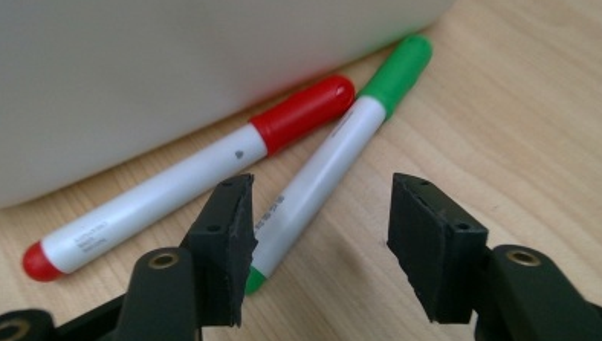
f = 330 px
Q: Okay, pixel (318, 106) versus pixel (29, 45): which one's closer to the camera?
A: pixel (29, 45)
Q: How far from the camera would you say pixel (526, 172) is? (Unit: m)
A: 0.144 m
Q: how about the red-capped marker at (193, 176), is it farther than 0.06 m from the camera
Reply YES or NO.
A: YES
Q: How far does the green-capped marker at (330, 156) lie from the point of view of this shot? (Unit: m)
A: 0.126 m
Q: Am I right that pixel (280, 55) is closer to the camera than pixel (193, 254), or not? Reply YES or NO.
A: NO
